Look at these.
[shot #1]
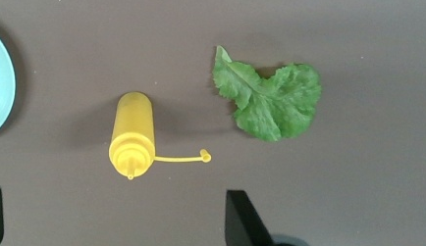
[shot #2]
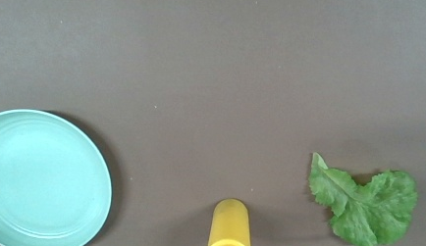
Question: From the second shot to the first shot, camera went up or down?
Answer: down

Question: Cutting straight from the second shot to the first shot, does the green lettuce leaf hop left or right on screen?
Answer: left

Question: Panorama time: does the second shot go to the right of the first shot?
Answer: no

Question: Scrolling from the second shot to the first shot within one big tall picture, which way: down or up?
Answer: down

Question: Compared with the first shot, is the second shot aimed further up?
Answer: yes

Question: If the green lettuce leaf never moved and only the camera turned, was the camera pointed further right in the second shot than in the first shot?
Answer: no

